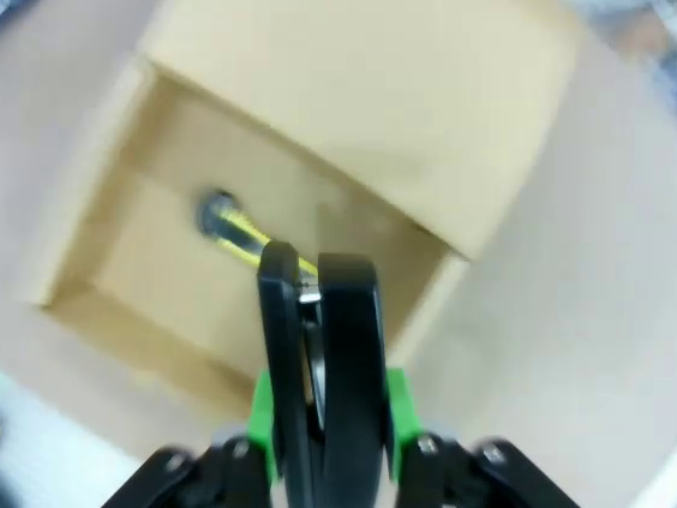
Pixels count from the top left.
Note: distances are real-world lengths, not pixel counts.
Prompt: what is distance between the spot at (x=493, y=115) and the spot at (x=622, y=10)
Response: Roughly 28 centimetres in a straight line.

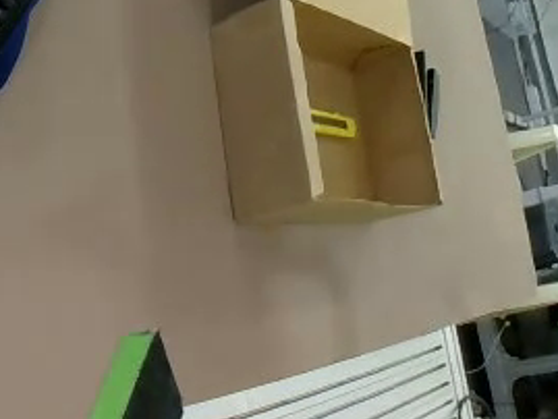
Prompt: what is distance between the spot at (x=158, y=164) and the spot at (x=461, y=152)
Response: Roughly 60 centimetres in a straight line.

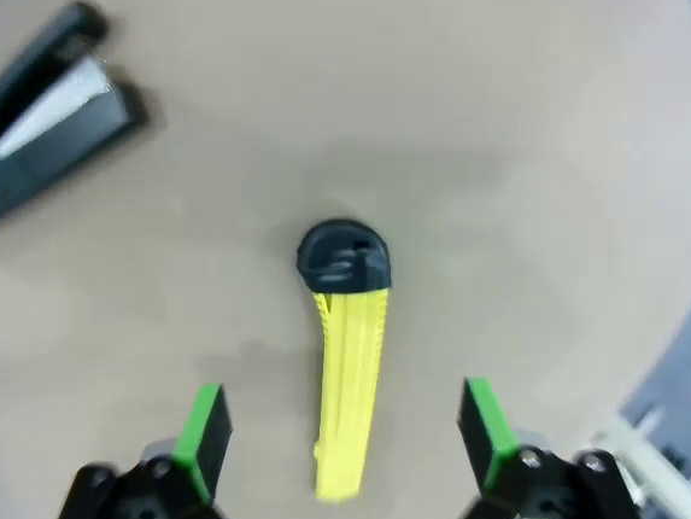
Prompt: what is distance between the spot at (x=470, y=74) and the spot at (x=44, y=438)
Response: Roughly 29 centimetres in a straight line.

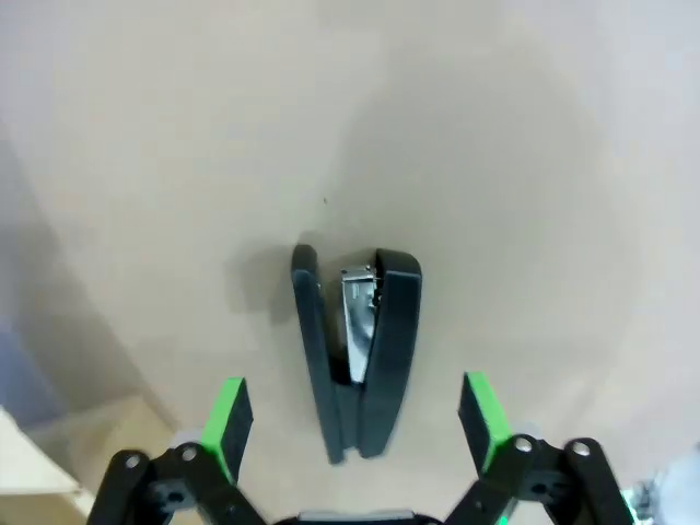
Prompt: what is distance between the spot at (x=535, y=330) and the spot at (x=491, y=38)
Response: Roughly 16 centimetres in a straight line.

